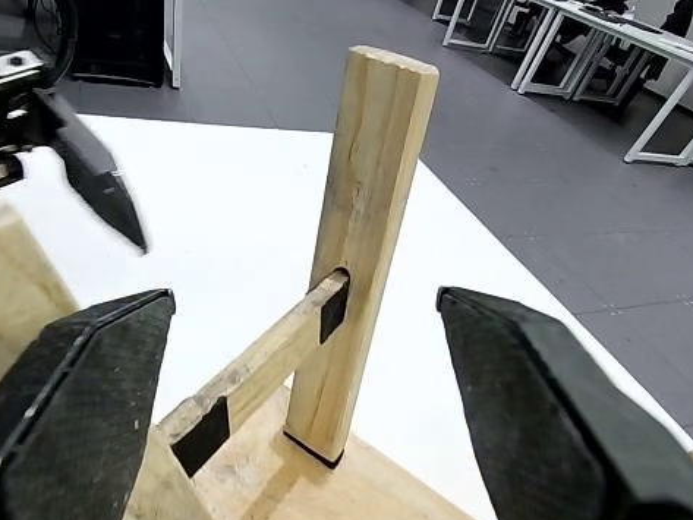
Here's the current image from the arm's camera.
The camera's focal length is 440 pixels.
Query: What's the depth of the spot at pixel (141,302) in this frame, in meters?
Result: Close to 0.09 meters.
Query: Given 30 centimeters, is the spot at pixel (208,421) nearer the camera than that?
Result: Yes.
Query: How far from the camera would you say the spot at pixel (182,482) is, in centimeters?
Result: Roughly 12 centimeters from the viewpoint.
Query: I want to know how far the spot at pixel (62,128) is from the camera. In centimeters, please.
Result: It's 18 centimeters away.
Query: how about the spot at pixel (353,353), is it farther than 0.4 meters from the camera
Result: No.
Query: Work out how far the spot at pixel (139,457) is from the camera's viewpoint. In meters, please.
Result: Depth: 0.08 meters.
